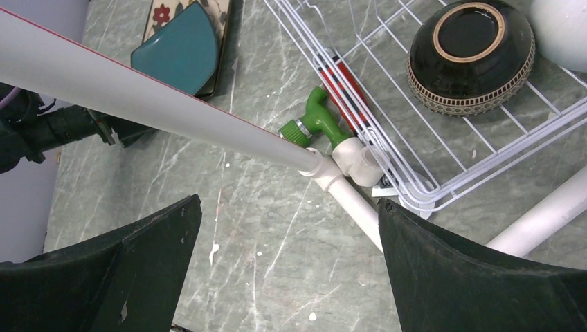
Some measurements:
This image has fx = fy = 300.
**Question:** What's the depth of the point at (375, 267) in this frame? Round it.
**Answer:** Approximately 0.34 m.

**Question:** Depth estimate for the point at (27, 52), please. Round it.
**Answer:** Its depth is about 0.11 m.

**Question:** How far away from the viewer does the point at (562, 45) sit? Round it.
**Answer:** Around 0.25 m.

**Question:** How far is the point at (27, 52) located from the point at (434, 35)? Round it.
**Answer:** roughly 0.27 m

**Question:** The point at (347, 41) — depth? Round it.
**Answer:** 0.40 m.

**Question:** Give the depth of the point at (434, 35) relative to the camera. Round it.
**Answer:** Approximately 0.26 m.

